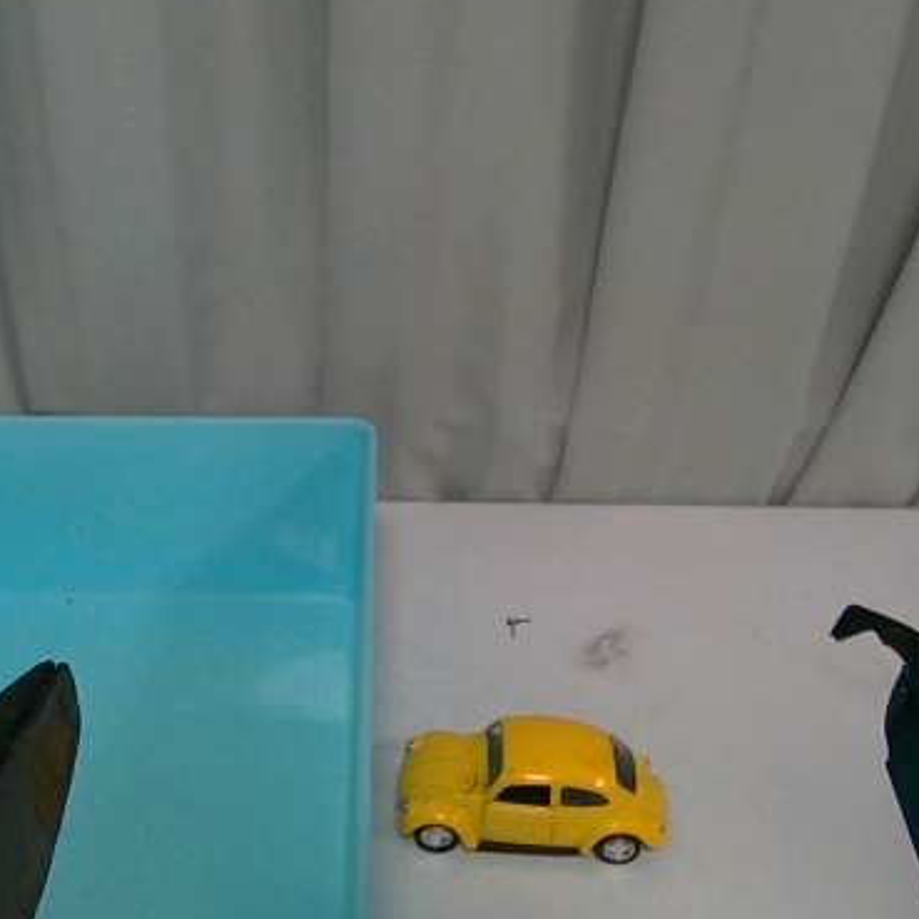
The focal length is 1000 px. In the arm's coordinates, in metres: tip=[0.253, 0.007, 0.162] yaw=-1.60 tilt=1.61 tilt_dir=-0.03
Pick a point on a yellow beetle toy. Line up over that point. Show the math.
Yellow beetle toy: at (536, 788)
Spot straight below the gripper: below the picture
Error right in the picture ≈ 0.057 m
Error up in the picture ≈ 0.189 m
Picture right, in the arm's axes = (cos(yaw), sin(yaw)) = (cos(-1.60), sin(-1.60)) = (-0.029, -1.000)
Picture up, in the arm's axes = (-sin(yaw), cos(yaw)) = (1.000, -0.029)
Move = error right × picture right + error up × picture up = 0.057 × (-0.029, -1.000) + 0.189 × (1.000, -0.029) = (0.187, -0.062) m
Goal = tip + move = (0.253, 0.007) + (0.187, -0.062) = (0.440, -0.055) m
Distance to move = √(0.187² + (-0.062)²) = 0.197 m
Already lined up (within 0.02 m)? 0.197 ≥ 0.02, so no
